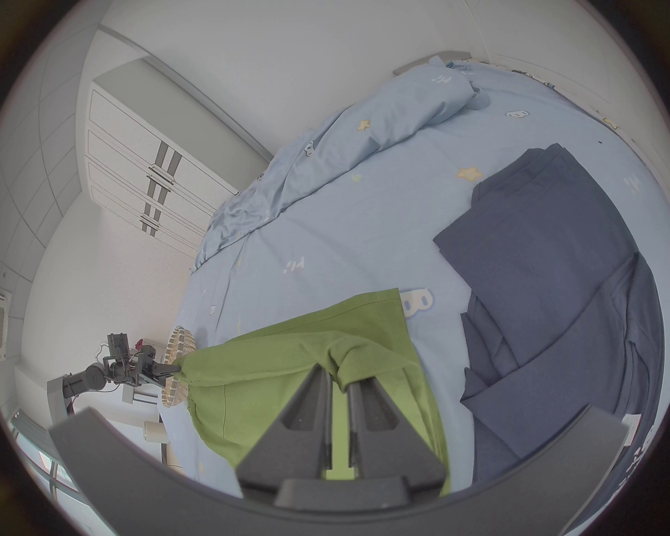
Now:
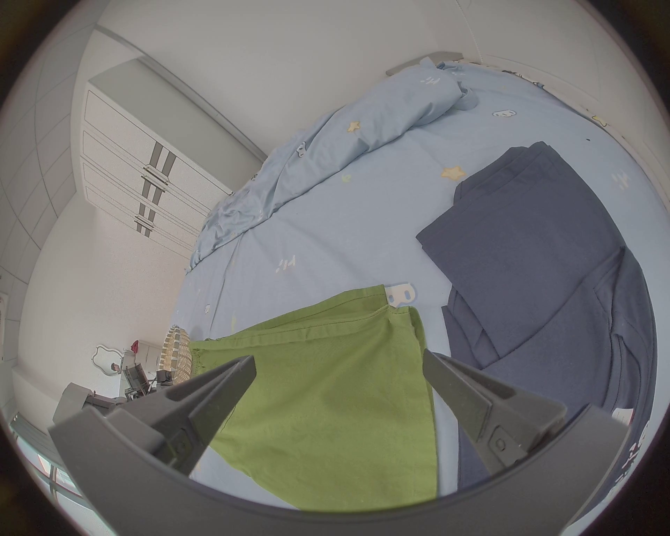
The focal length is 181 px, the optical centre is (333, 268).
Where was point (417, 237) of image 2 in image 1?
[434, 239]
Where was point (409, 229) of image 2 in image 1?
[426, 231]
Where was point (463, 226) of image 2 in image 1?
[482, 229]
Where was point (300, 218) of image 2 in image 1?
[308, 218]
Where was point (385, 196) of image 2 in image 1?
[398, 196]
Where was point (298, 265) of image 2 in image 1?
[307, 267]
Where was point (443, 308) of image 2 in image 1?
[462, 315]
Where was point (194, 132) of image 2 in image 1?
[200, 131]
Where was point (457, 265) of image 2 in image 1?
[477, 270]
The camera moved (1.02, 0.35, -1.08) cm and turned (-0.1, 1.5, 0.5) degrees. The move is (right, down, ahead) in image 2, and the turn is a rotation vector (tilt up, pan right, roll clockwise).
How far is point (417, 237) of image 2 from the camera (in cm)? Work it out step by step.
Same point in image 1: (434, 239)
Lens distortion: too large to triangulate
Depth by eye ≈ 20.9 cm
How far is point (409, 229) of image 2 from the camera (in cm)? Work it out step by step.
Same point in image 1: (426, 231)
Lens distortion: too large to triangulate
Depth by eye ≈ 22.7 cm
